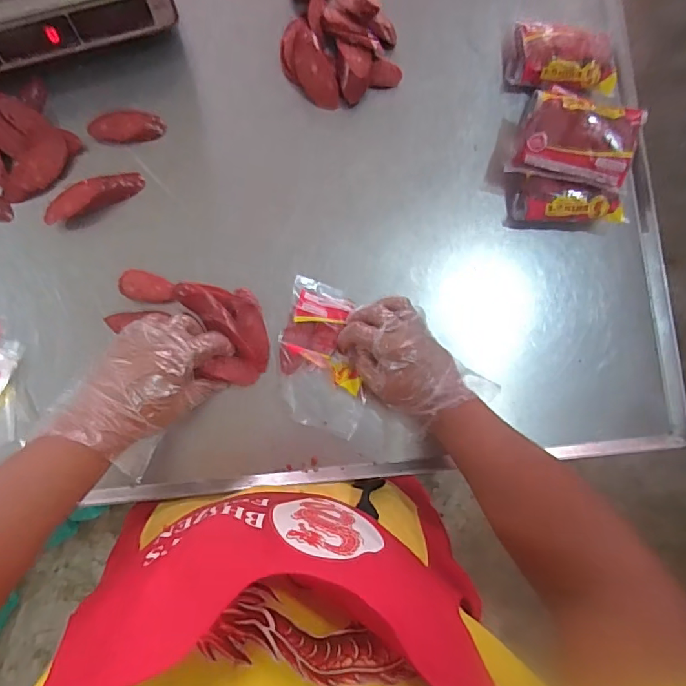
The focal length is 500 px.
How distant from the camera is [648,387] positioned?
2.144ft

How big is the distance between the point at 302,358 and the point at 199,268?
0.188m

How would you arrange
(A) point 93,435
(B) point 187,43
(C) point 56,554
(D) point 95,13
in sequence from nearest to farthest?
(A) point 93,435 < (D) point 95,13 < (B) point 187,43 < (C) point 56,554

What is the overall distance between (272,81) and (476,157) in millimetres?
301

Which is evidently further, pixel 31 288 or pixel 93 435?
pixel 31 288

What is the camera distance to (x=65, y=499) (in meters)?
0.446

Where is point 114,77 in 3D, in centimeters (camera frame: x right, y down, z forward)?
(-30.7, -35.7, 66.7)

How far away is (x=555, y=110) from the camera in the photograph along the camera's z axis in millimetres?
606

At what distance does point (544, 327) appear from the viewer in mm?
656

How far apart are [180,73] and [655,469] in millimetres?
1483

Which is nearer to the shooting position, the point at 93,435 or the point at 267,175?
the point at 93,435

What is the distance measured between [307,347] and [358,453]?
153 mm

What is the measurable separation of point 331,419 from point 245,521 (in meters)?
0.270

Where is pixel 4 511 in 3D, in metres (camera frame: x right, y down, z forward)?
(-0.267, 0.133, 0.392)

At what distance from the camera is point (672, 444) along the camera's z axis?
0.631 meters

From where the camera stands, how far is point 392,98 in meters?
0.678

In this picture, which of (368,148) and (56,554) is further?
(56,554)

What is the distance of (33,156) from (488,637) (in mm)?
722

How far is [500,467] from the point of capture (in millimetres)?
471

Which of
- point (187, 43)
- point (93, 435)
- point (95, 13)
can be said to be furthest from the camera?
point (187, 43)

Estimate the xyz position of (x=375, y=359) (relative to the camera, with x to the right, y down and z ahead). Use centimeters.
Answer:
(3.8, 1.9, 58.1)

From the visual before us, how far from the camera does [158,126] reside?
657 millimetres

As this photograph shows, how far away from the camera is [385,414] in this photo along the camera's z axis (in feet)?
2.063
